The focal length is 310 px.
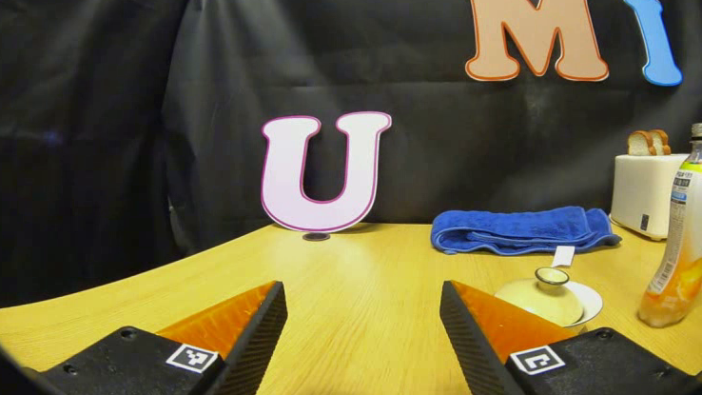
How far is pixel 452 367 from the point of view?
202mm

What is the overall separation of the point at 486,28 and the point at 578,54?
0.779 feet

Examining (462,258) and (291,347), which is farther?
(462,258)

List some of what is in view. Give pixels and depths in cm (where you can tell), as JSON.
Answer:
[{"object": "water bottle", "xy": [687, 233]}, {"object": "folded blue towel", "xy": [522, 229], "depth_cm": 48.3}, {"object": "teacup", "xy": [553, 298], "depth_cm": 17.6}, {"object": "worktop", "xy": [348, 281], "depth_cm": 39.4}]

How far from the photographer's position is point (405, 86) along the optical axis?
0.621m

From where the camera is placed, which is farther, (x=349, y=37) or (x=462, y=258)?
(x=349, y=37)

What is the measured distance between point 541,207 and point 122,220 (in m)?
0.994

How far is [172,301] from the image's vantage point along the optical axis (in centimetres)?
29.4

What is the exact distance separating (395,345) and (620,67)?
0.801 m

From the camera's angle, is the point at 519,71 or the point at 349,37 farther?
the point at 349,37

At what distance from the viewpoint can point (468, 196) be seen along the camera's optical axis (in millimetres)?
659

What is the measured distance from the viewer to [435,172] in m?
0.663

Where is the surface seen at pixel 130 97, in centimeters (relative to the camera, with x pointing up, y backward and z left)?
(24.5, -55.9, 54.1)

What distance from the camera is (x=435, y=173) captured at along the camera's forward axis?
663mm

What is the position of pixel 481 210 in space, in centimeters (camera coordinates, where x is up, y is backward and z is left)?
(-4.3, -66.1, -30.1)

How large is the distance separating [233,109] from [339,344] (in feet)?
2.144

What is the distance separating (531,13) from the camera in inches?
18.03

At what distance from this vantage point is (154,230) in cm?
67.4
